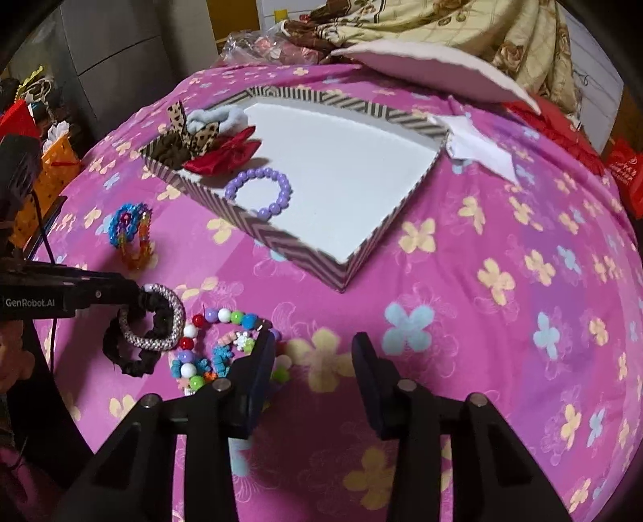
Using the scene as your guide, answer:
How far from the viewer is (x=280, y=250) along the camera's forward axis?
0.170 m

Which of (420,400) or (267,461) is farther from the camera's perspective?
(267,461)

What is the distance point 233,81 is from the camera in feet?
1.621

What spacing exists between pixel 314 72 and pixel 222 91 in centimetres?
23.8

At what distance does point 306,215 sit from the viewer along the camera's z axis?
19.5 cm

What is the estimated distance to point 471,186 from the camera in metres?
0.194

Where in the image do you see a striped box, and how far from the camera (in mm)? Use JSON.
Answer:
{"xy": [281, 237], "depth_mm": 150}

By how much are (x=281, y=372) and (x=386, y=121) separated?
295mm

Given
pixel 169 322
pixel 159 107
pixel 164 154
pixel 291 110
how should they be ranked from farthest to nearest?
pixel 159 107 → pixel 291 110 → pixel 164 154 → pixel 169 322

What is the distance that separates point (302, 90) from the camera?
286 millimetres

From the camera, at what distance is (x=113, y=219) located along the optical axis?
0.221m

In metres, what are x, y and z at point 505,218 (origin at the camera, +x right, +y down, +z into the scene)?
(0.198, -0.057, 0.186)

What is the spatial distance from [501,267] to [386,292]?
0.110 metres

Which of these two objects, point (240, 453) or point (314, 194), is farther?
point (314, 194)

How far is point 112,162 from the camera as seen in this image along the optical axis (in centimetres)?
30.9

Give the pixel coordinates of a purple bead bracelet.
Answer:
[259,192]

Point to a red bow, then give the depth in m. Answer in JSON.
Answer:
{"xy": [225, 154], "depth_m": 0.217}

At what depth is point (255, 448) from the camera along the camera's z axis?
0.114 metres

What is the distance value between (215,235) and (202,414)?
16.3 cm

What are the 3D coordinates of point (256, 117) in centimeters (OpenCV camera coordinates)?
(-8.2, -24.3, 31.7)

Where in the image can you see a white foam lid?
(434,68)
